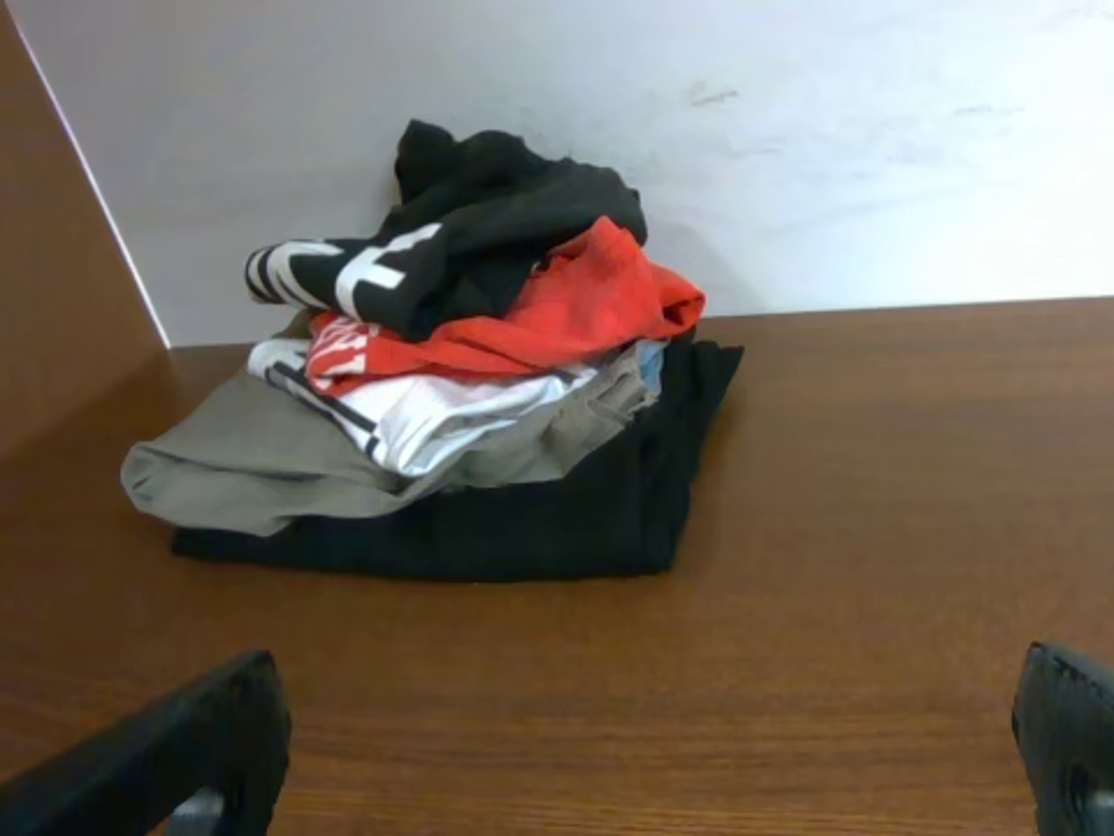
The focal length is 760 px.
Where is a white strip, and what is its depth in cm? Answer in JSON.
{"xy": [47, 94], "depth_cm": 60.4}
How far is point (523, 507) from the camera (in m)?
0.37
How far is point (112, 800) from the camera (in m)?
0.07
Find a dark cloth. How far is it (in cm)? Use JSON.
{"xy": [497, 200], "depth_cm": 42.7}
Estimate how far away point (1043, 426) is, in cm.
43.6
